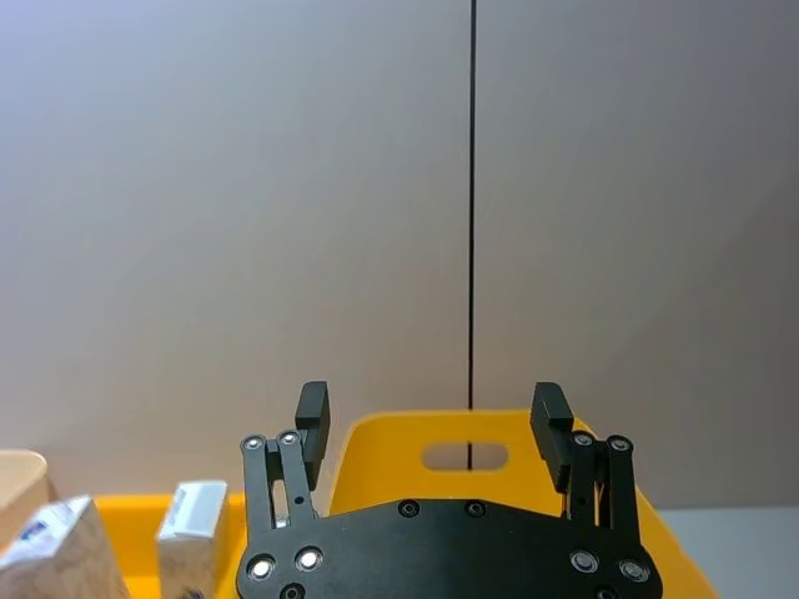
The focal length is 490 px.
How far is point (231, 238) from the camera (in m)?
0.42
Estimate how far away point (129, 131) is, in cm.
39.8
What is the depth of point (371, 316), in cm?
43.6
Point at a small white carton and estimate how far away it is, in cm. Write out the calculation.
Pixel: (192, 539)
Opposite edges: (157, 539), (225, 539)
Apparent size = 225 − 157 = 68 px
Physical size ≈ 4.2 cm
Depth = focal length × physical size / apparent size = 490 × 4.2 / 68 = 30.3 cm
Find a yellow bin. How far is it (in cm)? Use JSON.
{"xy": [381, 468], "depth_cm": 44.3}
